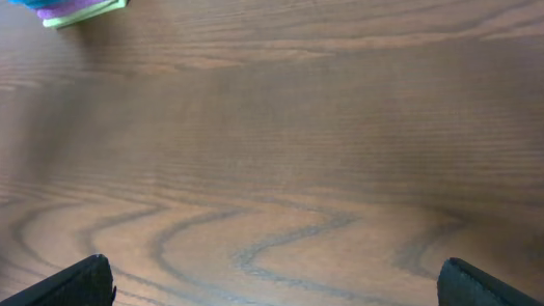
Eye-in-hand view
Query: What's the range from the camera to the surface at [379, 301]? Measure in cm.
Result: 25.4 cm
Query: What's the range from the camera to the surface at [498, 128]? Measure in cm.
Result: 28.2 cm
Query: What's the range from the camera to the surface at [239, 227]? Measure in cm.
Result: 31.5 cm
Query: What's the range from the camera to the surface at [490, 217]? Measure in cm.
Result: 25.6 cm
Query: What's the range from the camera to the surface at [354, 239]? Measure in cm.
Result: 27.9 cm
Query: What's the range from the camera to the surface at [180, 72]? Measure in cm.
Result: 43.1 cm
